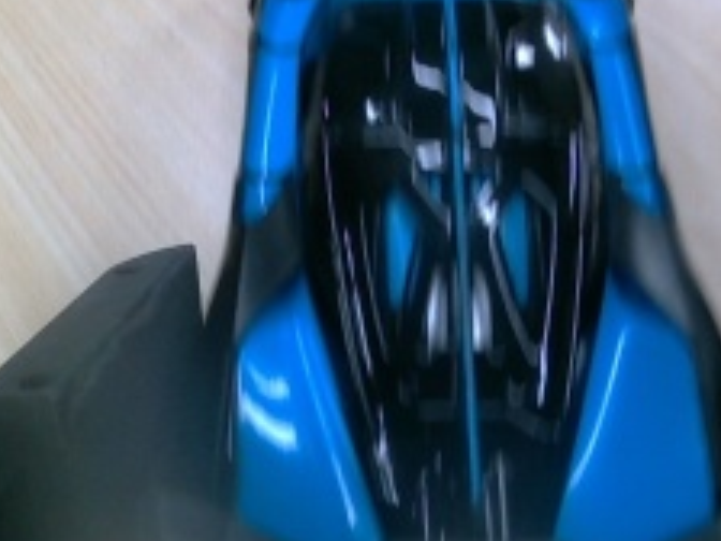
### Could you tell me how far apart the point at (x=487, y=342) and the point at (x=352, y=37) really are?
Roughly 50 millimeters.

### From the point at (x=516, y=513), how far is the point at (x=619, y=246)?
I get 37 millimeters.

### hey which is further back, the point at (x=516, y=513) or the point at (x=104, y=66)
I think the point at (x=104, y=66).

